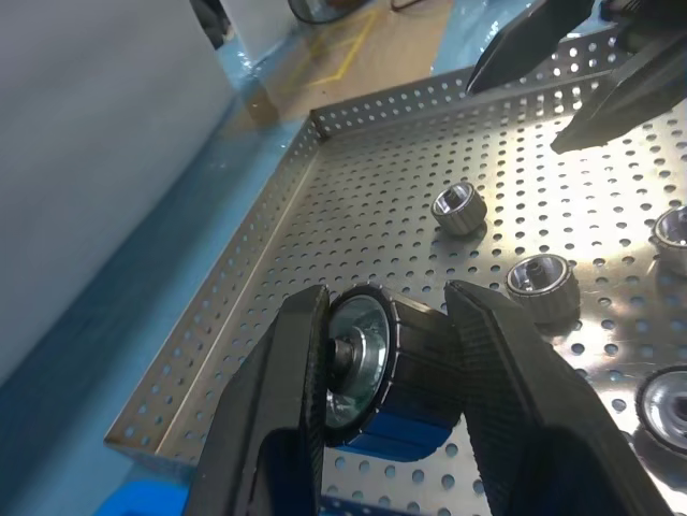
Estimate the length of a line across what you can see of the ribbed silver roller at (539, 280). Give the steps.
Physical size: about 3.7 cm
Edges: (530, 257), (557, 322)
Size in the image = sqrt((557 - 530)^2 + (322 - 257)^2) = 70 px
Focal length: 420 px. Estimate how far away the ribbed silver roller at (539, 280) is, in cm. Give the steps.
Depth = focal length * physical size / size in the image = 420 * 3.7 / 70 = 22.2 cm
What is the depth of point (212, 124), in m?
0.672
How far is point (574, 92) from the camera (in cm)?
35.9
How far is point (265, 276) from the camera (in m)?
0.362
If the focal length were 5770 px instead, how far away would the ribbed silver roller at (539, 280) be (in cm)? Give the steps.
Depth = focal length * physical size / size in the image = 5770 * 3.7 / 70 = 305.0 cm
